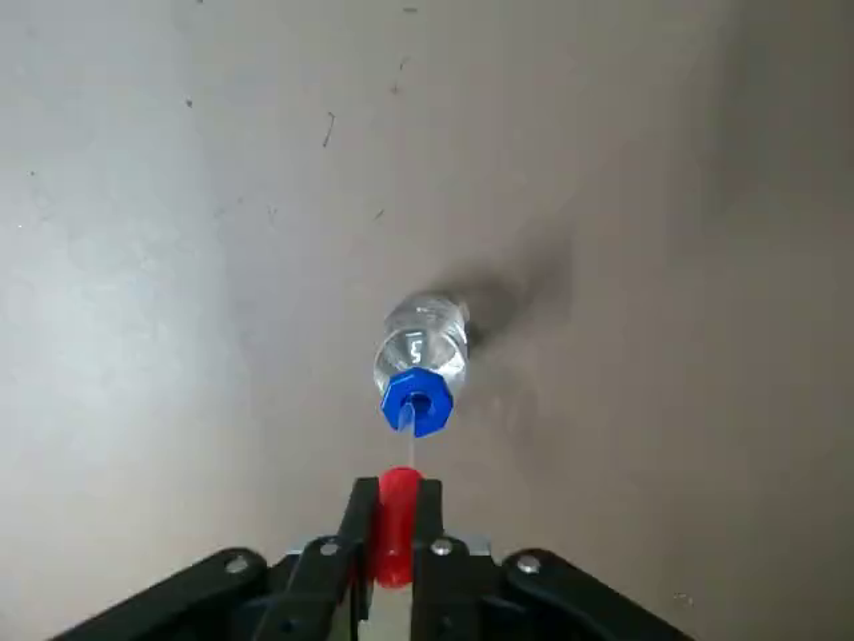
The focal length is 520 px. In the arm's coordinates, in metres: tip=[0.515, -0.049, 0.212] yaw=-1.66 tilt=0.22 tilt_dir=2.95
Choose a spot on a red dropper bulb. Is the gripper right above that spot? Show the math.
Red dropper bulb: at (395, 529)
Going straight down, the gripper lands at: (420, 329)
Offset right in the picture ≈ 0.001 m
Offset up in the picture ≈ 0.009 m, ignoring height (the point only appears below the landing spot because of the viewpoint)
Picture right, in the arm's axes = (cos(yaw), sin(yaw)) = (cos(-1.66), sin(-1.66)) = (-0.089, -0.996)
Picture up, in the arm's axes = (-sin(yaw), cos(yaw)) = (0.996, -0.089)
Move = offset right × picture right + offset up × picture up = 0.001 × (-0.089, -0.996) + 0.009 × (0.996, -0.089) = (0.009, -0.002) m
Goal = tip + move = (0.515, -0.049) + (0.009, -0.002) = (0.524, -0.051) m
Length of the move = √(0.009² + (-0.002)²) = 0.009 m
Lined up (within 0.02 m)? 0.009 < 0.02, so yes
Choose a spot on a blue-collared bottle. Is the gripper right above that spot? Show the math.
Blue-collared bottle: at (420, 350)
Going straight down, the gripper lands at: (420, 329)
Offset right in the picture ≈ 0.001 m
Offset up in the picture ≈ -0.006 m
Picture right, in the arm's axes = (cos(yaw), sin(yaw)) = (cos(-1.66), sin(-1.66)) = (-0.089, -0.996)
Picture up, in the arm's axes = (-sin(yaw), cos(yaw)) = (0.996, -0.089)
Move = offset right × picture right + offset up × picture up = 0.001 × (-0.089, -0.996) + (-0.006) × (0.996, -0.089) = (-0.006, 0.000) m
Goal = tip + move = (0.515, -0.049) + (-0.006, 0.000) = (0.509, -0.049) m
Length of the move = √((-0.006)² + 0.000²) = 0.006 m
Lined up (within 0.02 m)? 0.006 < 0.02, so yes
